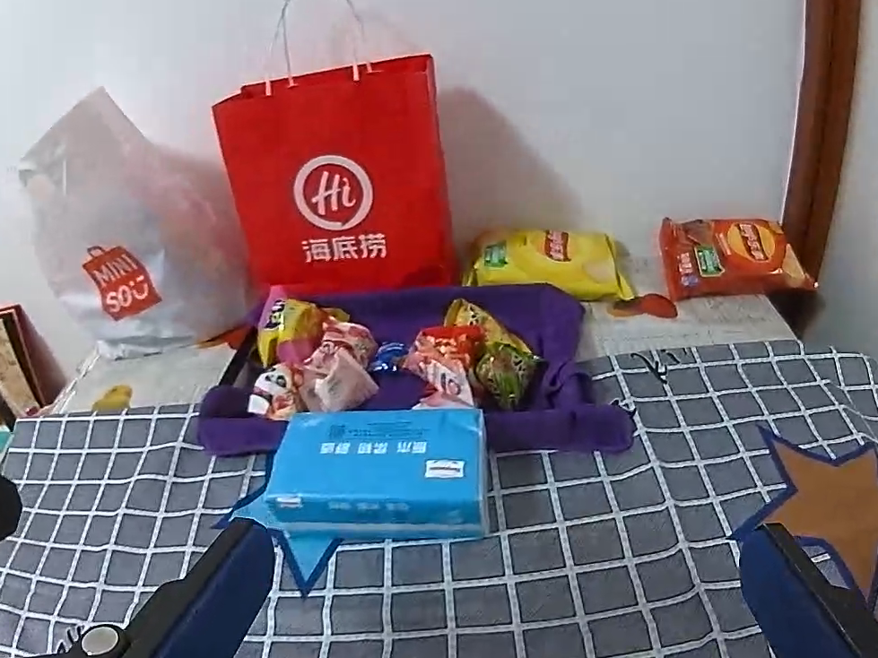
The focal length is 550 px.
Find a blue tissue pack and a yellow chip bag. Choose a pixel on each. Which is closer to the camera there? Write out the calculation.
Blue tissue pack: pixel (344, 474), depth ≈ 36.4 cm
Yellow chip bag: pixel (578, 264), depth ≈ 61.8 cm
Compare the depths: 36.4 < 61.8
Closer to the camera: blue tissue pack
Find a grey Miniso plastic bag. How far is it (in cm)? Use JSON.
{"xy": [140, 251], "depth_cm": 48.9}
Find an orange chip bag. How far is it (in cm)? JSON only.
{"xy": [728, 255], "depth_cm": 62.5}
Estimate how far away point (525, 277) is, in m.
0.602
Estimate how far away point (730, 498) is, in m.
0.396
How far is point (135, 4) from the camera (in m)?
0.448
